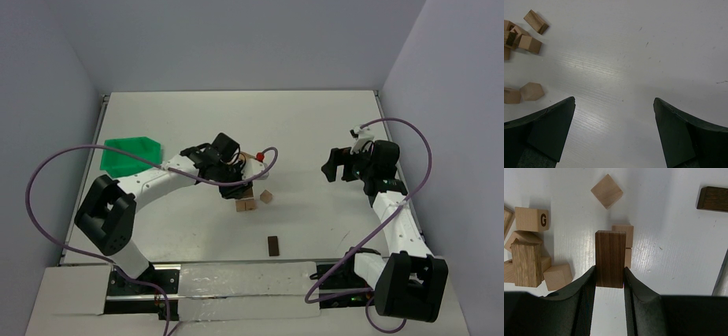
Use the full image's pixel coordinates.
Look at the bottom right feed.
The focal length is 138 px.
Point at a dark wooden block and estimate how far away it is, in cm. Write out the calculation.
Pixel: (610, 258)
Edges: (609, 287), (610, 230)
Apparent size = sqrt((610 - 609)**2 + (287 - 230)**2) = 57 px
Real size ~ 5.9 cm
Depth = focal length * real size / apparent size = 138 * 5.9 / 57 = 14.3 cm
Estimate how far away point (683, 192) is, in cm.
19.8
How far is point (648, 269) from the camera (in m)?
0.23
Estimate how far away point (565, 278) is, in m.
0.20
